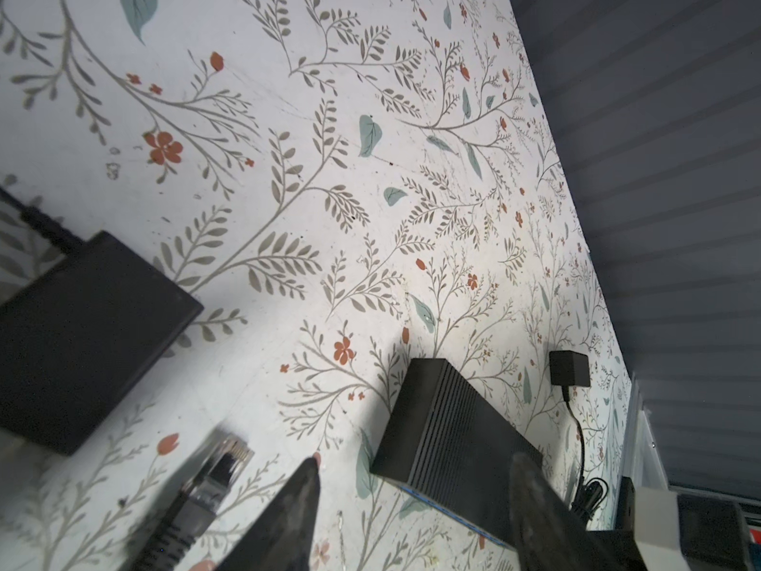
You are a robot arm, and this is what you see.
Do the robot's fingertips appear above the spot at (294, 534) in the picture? yes
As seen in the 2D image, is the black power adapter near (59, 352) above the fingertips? yes
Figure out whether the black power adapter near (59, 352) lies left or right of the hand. left
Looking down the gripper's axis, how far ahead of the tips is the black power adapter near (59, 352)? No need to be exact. 1 cm
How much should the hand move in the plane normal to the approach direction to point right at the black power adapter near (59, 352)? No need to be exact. left 9 cm / up 4 cm
